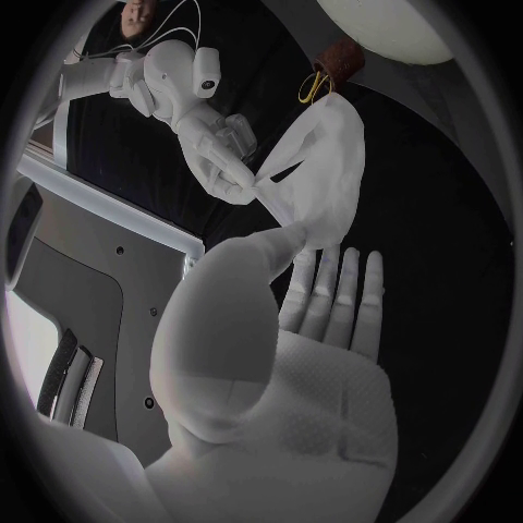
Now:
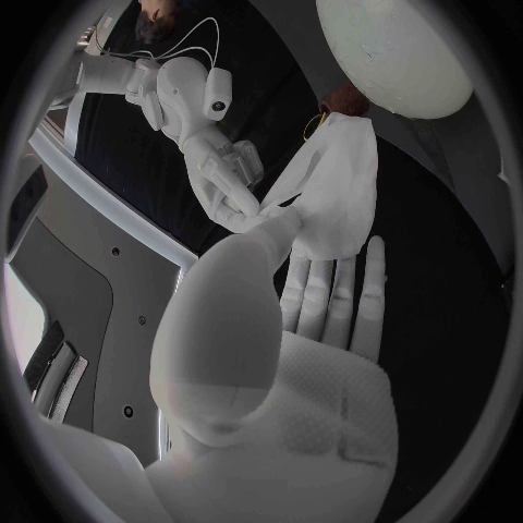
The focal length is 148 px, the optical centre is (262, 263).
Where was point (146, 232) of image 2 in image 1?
[148, 226]
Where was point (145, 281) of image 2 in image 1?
[152, 274]
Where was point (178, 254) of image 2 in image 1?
[182, 241]
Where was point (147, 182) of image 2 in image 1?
[143, 176]
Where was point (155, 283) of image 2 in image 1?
[162, 274]
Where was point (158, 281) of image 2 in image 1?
[165, 271]
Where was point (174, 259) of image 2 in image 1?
[179, 247]
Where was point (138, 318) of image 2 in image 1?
[150, 310]
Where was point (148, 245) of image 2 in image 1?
[151, 238]
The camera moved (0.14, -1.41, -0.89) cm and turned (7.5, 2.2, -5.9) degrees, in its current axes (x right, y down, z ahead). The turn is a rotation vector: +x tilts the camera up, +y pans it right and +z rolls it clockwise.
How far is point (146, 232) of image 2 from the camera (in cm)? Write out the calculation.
Match in image 1: (148, 226)
Lens distortion: too large to triangulate
Depth by eye ≈ 128.7 cm
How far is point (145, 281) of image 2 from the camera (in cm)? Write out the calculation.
Match in image 1: (152, 274)
Lens distortion: too large to triangulate
Depth by eye ≈ 114.3 cm
